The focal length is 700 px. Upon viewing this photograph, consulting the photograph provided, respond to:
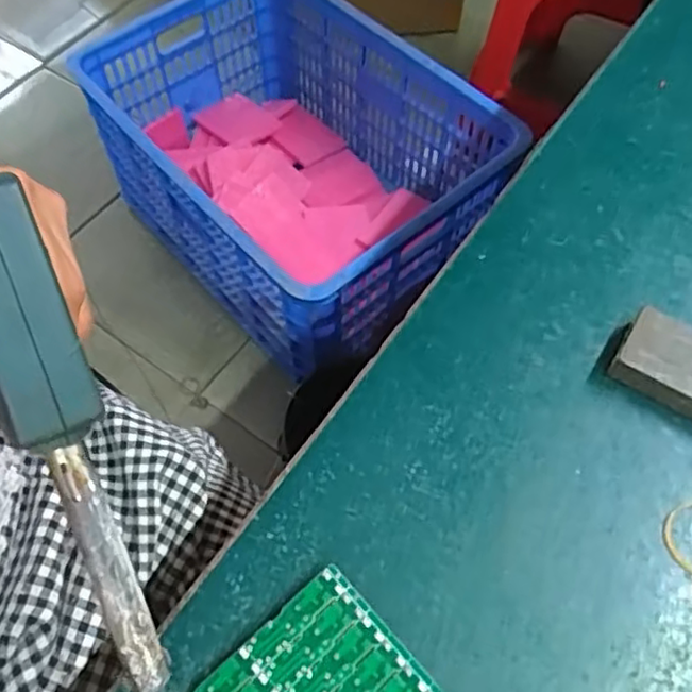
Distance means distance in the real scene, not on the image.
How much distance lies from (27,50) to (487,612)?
4.814 feet

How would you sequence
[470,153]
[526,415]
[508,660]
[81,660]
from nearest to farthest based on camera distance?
[508,660], [526,415], [81,660], [470,153]

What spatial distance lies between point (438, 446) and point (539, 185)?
163mm

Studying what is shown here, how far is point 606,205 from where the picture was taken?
1.226 feet

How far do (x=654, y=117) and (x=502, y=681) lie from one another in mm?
316

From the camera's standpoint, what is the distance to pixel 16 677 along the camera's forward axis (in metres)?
0.328

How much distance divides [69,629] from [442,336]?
0.239 meters

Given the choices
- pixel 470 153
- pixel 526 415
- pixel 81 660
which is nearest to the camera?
pixel 526 415

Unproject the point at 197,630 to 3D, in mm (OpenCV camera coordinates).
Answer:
(-57, 109, 273)

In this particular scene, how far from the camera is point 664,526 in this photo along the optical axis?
0.973 ft

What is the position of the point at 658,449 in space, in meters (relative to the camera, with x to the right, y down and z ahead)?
(0.134, 0.044, 0.312)

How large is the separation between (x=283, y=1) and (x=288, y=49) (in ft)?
0.288

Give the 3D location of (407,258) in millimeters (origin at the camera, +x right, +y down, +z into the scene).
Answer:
(79, -113, 905)

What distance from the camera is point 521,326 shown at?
336 millimetres

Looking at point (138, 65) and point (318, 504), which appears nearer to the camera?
point (318, 504)

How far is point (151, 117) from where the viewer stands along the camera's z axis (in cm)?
112.6

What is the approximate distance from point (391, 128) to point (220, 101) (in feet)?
1.045

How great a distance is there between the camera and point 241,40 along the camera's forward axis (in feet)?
3.846

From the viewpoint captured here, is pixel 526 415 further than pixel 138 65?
No

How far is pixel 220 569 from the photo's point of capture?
28.6cm

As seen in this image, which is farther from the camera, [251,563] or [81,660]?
[81,660]

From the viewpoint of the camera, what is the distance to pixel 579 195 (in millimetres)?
378

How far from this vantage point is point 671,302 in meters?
0.347
